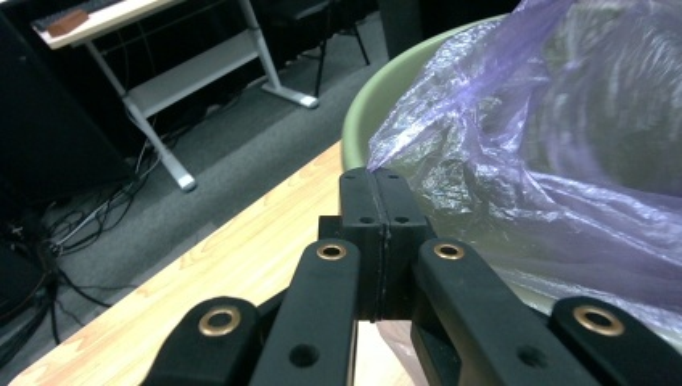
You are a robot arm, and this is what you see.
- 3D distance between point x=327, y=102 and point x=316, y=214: 1581 millimeters.
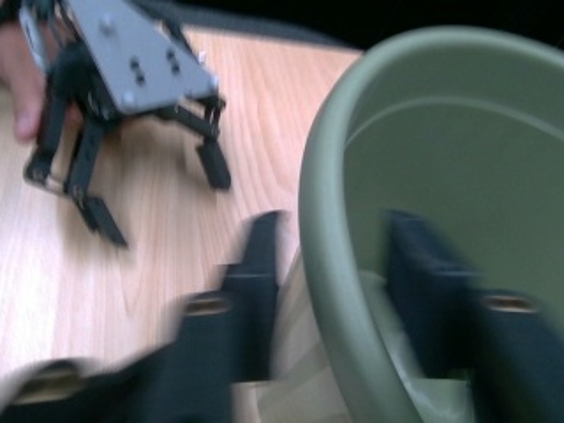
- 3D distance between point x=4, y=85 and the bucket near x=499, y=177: 387 millimeters.
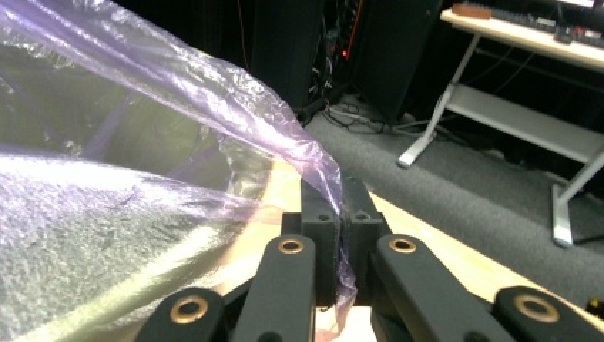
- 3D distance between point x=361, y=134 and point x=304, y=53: 600 millimeters.
